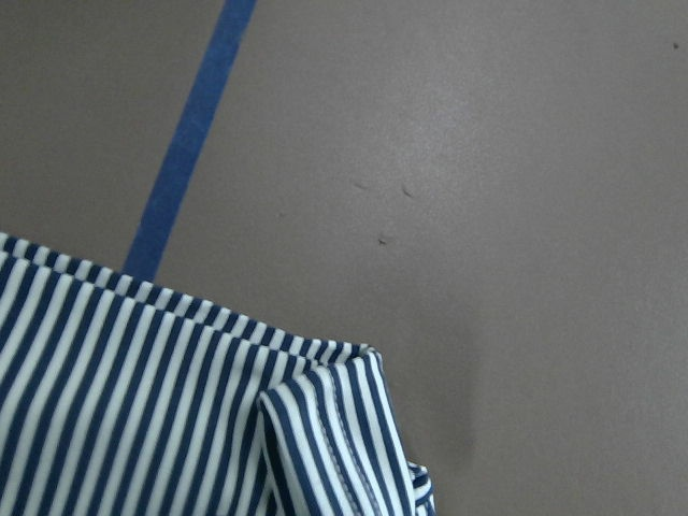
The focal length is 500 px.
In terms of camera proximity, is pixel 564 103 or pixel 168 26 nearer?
pixel 168 26

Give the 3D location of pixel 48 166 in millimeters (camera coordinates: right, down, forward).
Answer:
(-90, -27, 151)

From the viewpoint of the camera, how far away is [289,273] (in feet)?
0.543

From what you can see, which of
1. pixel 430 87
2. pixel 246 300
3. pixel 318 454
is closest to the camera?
pixel 318 454

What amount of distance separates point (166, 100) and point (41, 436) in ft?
0.350

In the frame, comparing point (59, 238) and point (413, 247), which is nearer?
point (59, 238)

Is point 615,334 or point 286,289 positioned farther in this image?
point 615,334

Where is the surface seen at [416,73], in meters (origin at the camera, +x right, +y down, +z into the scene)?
(0.027, -0.070, 0.191)

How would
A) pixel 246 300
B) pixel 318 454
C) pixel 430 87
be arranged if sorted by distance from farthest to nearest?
pixel 430 87 → pixel 246 300 → pixel 318 454

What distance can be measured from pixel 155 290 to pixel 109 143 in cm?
5.0

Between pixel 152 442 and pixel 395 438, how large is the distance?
7.1cm

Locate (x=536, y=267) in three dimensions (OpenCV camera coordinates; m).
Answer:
(0.074, 0.004, 0.193)

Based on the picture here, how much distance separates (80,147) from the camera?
0.154 metres

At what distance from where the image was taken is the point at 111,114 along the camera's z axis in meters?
0.158

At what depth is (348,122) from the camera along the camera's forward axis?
18.0 cm

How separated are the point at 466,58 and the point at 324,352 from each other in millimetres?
129

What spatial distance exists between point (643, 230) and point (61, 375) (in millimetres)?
221

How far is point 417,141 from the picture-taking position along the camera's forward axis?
187mm

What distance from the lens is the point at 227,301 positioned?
0.159 meters

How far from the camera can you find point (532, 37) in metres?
0.209

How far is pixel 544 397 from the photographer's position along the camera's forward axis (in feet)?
0.607

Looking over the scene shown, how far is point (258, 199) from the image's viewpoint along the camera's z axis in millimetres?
167
